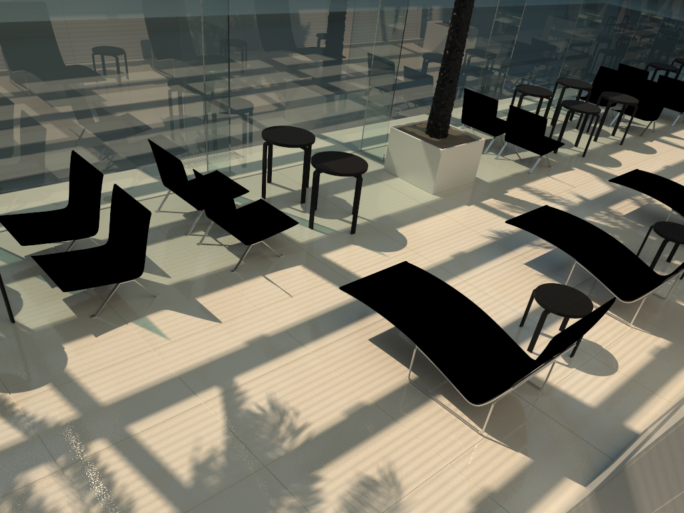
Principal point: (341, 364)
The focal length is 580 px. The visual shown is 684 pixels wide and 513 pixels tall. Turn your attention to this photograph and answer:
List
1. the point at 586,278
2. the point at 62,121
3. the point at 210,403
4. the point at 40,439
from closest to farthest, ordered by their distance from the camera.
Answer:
the point at 40,439 < the point at 210,403 < the point at 62,121 < the point at 586,278

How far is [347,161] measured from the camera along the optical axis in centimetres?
690

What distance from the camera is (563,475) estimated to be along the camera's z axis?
4.51m

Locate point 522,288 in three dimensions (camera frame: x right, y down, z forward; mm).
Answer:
(2047, -864, 6621)

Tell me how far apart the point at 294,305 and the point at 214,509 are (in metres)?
2.53

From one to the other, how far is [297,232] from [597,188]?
5282 millimetres

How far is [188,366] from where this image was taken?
16.3ft

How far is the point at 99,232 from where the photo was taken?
21.4 ft

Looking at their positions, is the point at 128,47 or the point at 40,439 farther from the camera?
the point at 128,47

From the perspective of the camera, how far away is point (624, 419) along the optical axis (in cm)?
510

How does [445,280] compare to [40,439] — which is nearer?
[40,439]

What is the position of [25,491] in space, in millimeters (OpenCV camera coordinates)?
(-2098, 841, 3855)

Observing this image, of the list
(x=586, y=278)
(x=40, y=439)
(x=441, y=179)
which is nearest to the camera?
(x=40, y=439)

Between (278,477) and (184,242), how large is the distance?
3493 millimetres

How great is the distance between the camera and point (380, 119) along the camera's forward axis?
29.0ft

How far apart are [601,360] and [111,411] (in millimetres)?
4519

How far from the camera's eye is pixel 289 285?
6.13 metres

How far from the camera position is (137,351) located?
506 cm

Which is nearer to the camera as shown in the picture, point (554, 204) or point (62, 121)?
point (62, 121)

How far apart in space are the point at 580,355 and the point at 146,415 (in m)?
4.09

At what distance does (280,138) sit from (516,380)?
466cm

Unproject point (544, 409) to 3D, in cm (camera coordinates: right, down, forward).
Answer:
(176, 39, 508)

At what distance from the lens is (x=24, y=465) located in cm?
402
